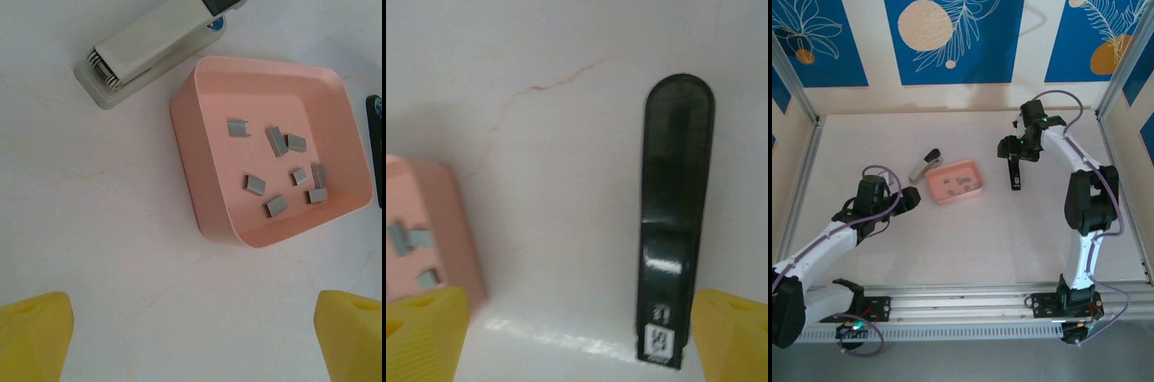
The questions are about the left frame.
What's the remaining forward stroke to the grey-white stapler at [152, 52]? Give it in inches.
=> 5.3 inches
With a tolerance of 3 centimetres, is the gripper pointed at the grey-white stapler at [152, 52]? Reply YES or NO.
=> NO
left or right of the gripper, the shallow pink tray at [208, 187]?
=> right
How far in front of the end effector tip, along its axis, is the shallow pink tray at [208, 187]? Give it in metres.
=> 0.113 metres
